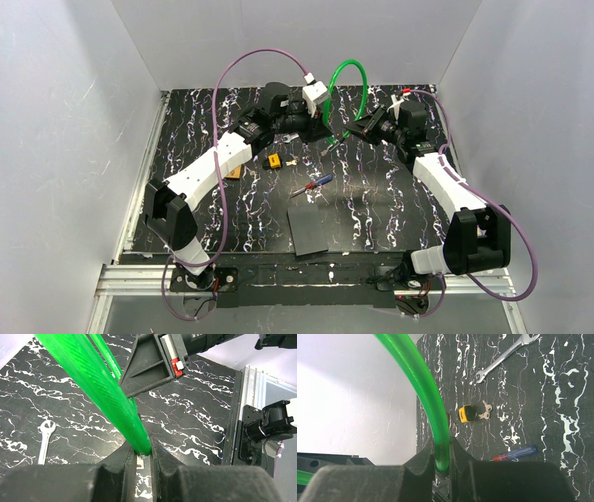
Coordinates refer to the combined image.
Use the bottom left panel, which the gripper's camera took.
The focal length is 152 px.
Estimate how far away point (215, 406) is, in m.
0.509
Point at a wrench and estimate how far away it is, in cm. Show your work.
Pixel: (45, 442)
Edges: (38, 455), (50, 420)
Apparent span = √((50 - 38)² + (455 - 420)²) = 37 px
Actual span ≈ 9.5 cm
Distance from the camera = focal length · actual span / apparent span = 152 · 9.5 / 37 = 39.0 cm
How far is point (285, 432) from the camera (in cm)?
35.9
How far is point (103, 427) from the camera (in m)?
0.422
